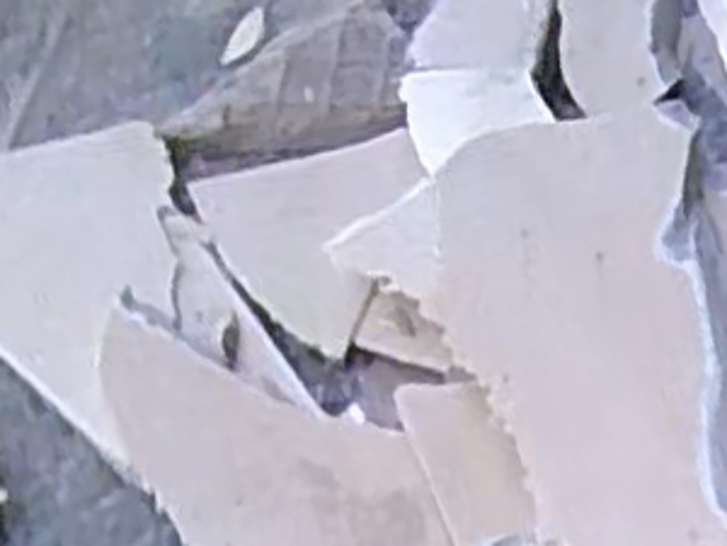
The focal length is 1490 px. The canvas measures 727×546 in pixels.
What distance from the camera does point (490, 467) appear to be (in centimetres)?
53.3

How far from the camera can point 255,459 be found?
1.839 feet

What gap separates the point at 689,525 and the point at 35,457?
0.825 feet

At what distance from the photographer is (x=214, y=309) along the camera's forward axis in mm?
600

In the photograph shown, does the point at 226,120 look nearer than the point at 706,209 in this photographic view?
No

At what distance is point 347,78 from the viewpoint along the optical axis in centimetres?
64.0

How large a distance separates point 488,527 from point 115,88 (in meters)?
0.26

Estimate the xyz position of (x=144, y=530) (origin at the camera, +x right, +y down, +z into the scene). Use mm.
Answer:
(-80, 96, 580)

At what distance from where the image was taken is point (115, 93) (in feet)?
2.14

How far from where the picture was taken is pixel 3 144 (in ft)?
2.13

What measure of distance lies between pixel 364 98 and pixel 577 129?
97mm

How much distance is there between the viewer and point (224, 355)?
1.923ft

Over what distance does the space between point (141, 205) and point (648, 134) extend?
8.15 inches

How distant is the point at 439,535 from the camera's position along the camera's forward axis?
1.782 feet

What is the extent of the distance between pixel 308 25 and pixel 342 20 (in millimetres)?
15

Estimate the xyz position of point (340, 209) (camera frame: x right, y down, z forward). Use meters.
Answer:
(-0.009, -0.025, 0.607)

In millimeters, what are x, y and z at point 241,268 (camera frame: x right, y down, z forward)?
(-48, -2, 609)

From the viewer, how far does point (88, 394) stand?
58.3 cm

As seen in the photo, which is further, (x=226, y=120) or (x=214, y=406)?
(x=226, y=120)

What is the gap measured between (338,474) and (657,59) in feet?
0.74
